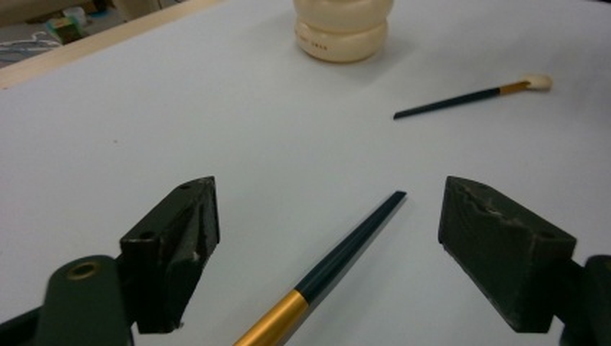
Could you check which is nearer to the camera, the spot at column 584, row 232 or the spot at column 159, row 55? Reply in plain English.
It's the spot at column 584, row 232.
Let me know the depth of the spot at column 543, row 67. Reply in plain English.
Maybe 12.9 inches.
farther from camera: the spot at column 548, row 159 than the spot at column 141, row 61?
no
Need depth of the spot at column 603, row 131 from the camera. Reply in plain English.
Its depth is about 10.4 inches.
Need depth of the spot at column 381, row 172 from the camera. Reply in plain English.
It's roughly 9.3 inches from the lens.
what's the real distance the spot at column 141, row 61 to the spot at column 381, row 172
Reply in plain English.
It comes to 11.1 inches.
